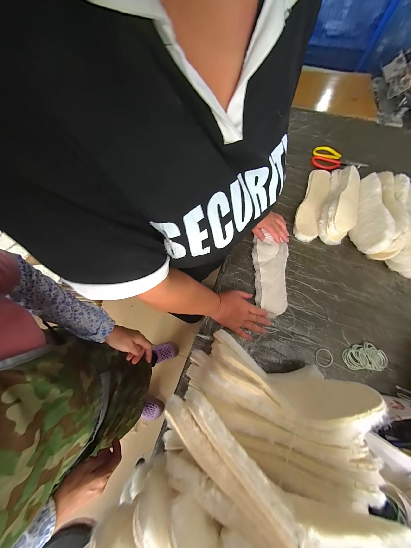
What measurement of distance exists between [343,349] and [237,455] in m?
0.41

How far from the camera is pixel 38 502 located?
0.663 ft

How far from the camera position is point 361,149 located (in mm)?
694

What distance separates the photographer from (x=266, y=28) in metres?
0.15

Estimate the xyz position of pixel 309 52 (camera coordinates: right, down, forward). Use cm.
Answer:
(101.8, -217.4, 175.8)

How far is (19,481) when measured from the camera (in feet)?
0.55

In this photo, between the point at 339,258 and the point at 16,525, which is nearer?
the point at 16,525

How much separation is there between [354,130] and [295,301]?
0.76m

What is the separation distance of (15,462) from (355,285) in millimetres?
707

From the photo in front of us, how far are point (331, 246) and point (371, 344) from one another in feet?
0.93

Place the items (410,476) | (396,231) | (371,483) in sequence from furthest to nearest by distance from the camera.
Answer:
1. (396,231)
2. (410,476)
3. (371,483)

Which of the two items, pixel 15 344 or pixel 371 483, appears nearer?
pixel 15 344

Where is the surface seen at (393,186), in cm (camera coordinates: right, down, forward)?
(57.0, -26.6, 54.3)

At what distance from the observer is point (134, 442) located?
965 millimetres

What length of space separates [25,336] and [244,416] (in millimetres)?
296

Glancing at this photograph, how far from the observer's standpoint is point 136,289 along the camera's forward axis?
8.37 inches

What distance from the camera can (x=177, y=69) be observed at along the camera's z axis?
115mm

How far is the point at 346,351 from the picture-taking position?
44.9cm

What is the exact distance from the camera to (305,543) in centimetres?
15.6

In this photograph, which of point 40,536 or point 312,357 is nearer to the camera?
point 40,536

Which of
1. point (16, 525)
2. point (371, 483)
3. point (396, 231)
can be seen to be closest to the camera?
point (16, 525)

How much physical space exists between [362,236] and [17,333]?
2.415 ft

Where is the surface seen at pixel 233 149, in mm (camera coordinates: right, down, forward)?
(30, -131, 190)
